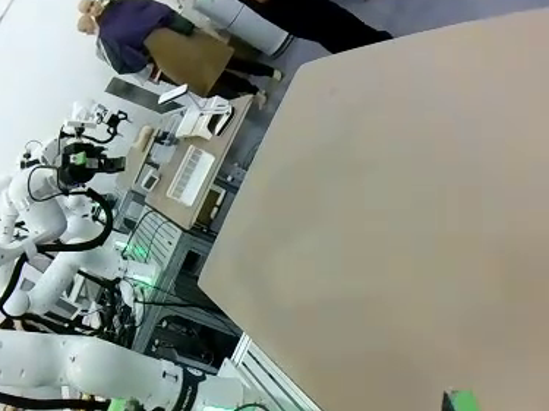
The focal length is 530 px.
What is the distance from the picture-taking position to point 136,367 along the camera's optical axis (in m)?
0.974

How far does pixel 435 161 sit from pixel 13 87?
3.978 m

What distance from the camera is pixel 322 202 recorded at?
89.1 cm

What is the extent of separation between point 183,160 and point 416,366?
217.2 cm

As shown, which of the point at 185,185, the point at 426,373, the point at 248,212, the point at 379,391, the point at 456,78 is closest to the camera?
the point at 426,373

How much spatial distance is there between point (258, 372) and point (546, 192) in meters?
0.783

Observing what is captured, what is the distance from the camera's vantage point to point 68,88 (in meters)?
3.966

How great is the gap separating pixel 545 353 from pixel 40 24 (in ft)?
13.937

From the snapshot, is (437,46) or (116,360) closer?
(437,46)

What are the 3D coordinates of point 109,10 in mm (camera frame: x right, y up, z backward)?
(-1186, 1436, -3558)

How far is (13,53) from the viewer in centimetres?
374.2

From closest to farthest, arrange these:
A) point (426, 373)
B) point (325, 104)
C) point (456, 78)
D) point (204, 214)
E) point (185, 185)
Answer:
point (426, 373), point (456, 78), point (325, 104), point (204, 214), point (185, 185)

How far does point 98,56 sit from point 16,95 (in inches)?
28.68

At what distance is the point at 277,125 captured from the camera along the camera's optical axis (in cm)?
125.1

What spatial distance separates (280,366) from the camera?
0.778 m

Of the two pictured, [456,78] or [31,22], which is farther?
[31,22]

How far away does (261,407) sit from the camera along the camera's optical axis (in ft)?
3.359

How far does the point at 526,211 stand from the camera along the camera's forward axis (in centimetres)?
51.0

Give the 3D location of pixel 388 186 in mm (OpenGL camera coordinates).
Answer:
(163, 29, -748)

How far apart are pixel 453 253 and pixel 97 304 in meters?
2.440

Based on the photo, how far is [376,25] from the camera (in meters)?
3.173

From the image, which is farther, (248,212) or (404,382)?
(248,212)

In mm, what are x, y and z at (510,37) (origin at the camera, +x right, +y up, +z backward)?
(316, 235, -648)
